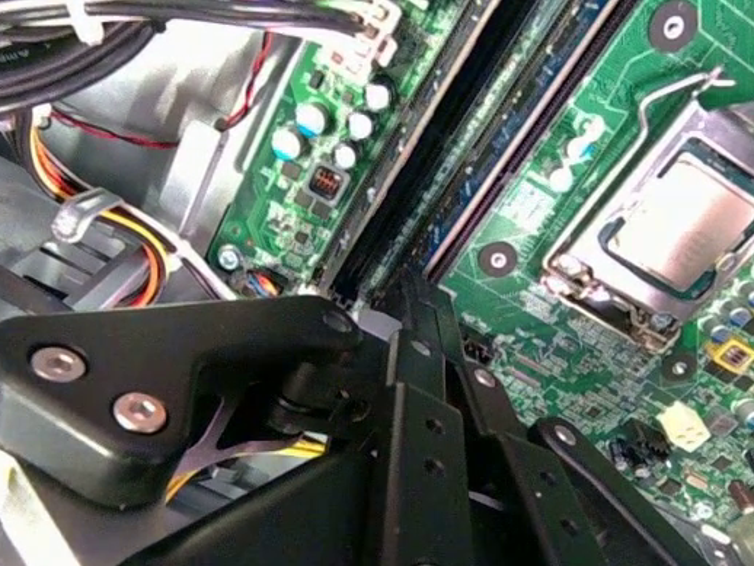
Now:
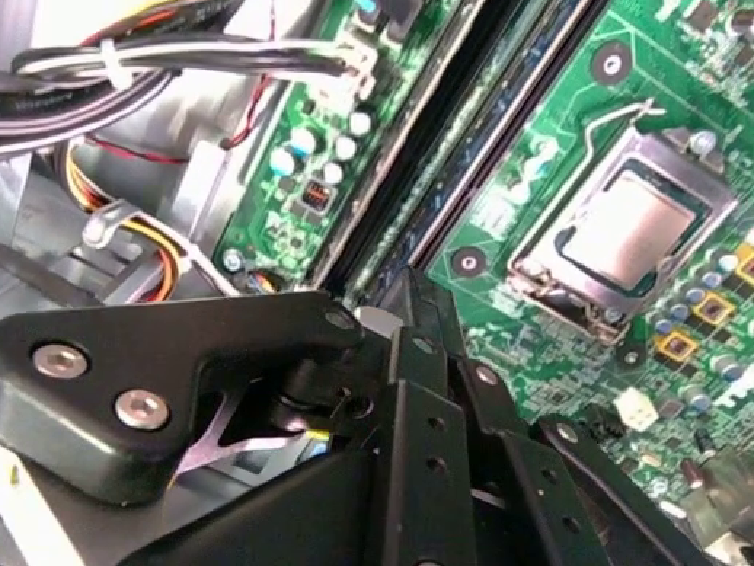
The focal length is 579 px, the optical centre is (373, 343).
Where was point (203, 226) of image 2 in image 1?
[195, 219]
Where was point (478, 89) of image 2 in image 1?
[514, 57]
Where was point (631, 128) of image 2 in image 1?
[693, 103]
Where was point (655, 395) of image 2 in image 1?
[705, 409]
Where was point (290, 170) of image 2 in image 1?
[295, 154]
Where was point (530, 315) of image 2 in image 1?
[566, 319]
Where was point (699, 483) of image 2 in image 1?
[752, 509]
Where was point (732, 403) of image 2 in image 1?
out of view
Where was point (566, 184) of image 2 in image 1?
[615, 169]
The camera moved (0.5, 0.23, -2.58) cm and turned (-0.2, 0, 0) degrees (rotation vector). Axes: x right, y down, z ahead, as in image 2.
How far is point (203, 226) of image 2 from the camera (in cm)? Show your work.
In image 1: (195, 219)
Lens distortion: small
Without the rotation = (195, 219) rotated by (0.2, 0, 0) degrees = (195, 217)
Parallax in y = 217 - 226 = -9 px, too small to triangulate
Estimated depth ~ 21.5 cm
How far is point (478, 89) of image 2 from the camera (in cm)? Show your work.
In image 1: (514, 57)
Lens distortion: small
Without the rotation = (514, 57) rotated by (0.2, 0, 0) degrees = (514, 54)
Parallax in x = 514 - 478 = 36 px
Pixels from centre = 514 - 373 = 141 px
Depth = (focal length * move right - pixels from centre * move ahead) / parallax = (579 * 0.5 - 141 * (-2.58)) / 36 = (289.5 - (-363.78)) / 36 = 653.28 / 36 = 18.1 cm
